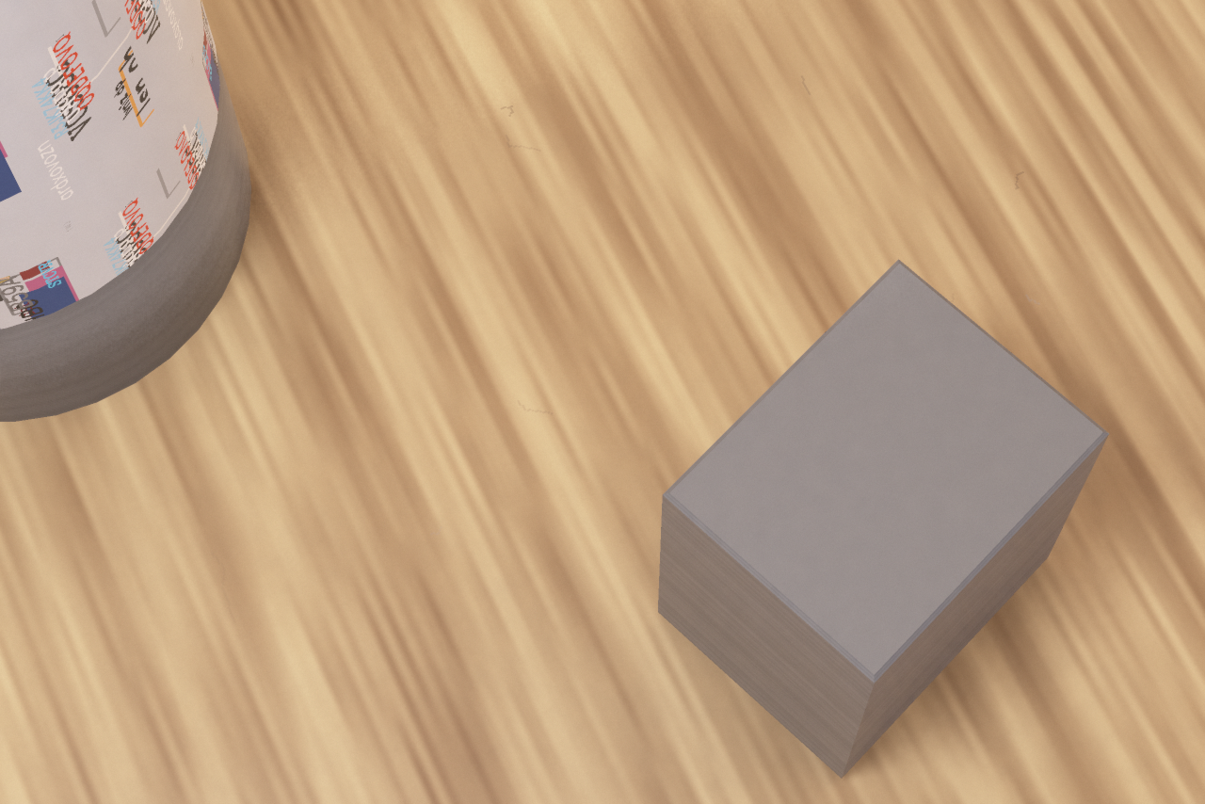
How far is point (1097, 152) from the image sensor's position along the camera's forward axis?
0.474m

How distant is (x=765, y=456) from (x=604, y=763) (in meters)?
0.075

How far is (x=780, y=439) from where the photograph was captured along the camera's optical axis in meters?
0.386

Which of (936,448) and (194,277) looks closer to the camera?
(936,448)

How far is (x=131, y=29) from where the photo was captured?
0.377 m

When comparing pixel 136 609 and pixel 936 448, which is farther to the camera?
pixel 136 609

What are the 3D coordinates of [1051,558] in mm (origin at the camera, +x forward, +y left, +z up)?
(444, -79, -28)

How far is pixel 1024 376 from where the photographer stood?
0.389 metres

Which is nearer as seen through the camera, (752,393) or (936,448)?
(936,448)

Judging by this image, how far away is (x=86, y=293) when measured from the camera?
420 mm

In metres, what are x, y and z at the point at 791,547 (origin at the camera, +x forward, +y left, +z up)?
(0.379, -0.029, -0.022)

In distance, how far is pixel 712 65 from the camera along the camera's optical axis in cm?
48.2

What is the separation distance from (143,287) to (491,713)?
0.311 feet

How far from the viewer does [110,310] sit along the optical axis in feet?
1.411

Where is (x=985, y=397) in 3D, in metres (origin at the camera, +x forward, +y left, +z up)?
(0.388, -0.059, 0.001)

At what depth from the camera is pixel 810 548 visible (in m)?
0.379

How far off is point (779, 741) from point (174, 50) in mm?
155

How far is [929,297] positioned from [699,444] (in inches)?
2.82

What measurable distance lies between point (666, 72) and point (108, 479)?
5.14 inches

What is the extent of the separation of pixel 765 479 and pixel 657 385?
0.077 meters

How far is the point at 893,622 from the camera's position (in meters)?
0.375
